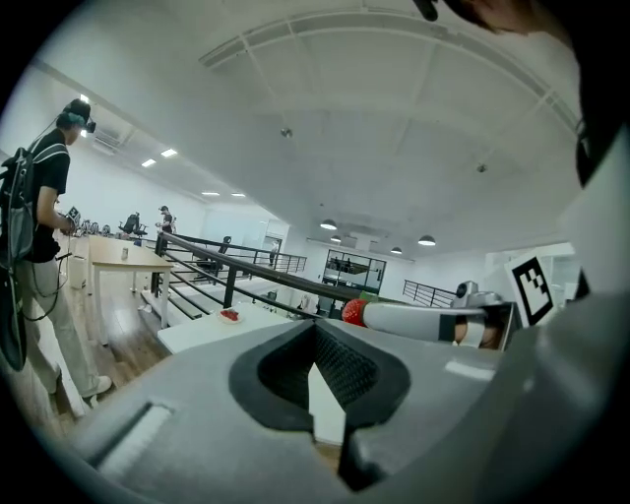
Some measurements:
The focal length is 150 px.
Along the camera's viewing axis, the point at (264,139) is 2.675 meters out.
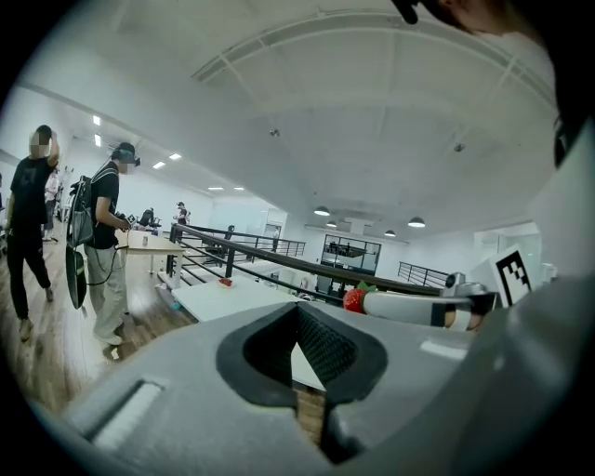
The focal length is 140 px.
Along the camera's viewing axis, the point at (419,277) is 4.910 meters out.
